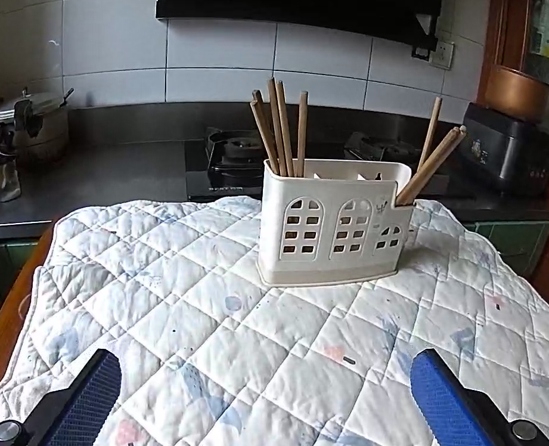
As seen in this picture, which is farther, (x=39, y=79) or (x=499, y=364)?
(x=39, y=79)

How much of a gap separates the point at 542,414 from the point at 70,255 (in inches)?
24.84

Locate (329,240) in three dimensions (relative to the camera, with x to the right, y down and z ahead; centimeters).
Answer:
(6.6, 2.1, 43.5)

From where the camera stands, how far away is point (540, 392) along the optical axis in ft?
0.991

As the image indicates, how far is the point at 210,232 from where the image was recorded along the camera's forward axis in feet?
1.826

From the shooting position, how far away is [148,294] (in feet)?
1.361

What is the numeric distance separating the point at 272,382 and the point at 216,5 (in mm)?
976

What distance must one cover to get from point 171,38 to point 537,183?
3.964ft

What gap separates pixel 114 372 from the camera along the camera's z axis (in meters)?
0.102

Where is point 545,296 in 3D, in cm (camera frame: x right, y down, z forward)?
(96.6, 24.0, 102.5)

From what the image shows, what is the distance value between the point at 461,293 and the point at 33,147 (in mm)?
1008

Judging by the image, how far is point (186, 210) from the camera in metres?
0.623

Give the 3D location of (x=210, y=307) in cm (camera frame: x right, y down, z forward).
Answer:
(-7.2, 9.5, 40.4)

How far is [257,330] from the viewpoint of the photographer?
1.248 feet

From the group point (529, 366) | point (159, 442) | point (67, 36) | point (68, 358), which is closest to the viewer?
point (159, 442)

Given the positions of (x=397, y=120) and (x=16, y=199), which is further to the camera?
(x=397, y=120)

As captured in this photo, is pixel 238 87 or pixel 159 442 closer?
pixel 159 442

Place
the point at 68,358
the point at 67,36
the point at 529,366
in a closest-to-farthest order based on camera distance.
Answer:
1. the point at 68,358
2. the point at 529,366
3. the point at 67,36

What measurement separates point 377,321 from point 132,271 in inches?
12.38

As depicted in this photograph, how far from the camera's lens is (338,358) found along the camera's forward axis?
0.352 meters

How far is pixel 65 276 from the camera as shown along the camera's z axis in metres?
0.405

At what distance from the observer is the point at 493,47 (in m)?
1.154

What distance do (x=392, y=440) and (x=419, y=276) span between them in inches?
10.90
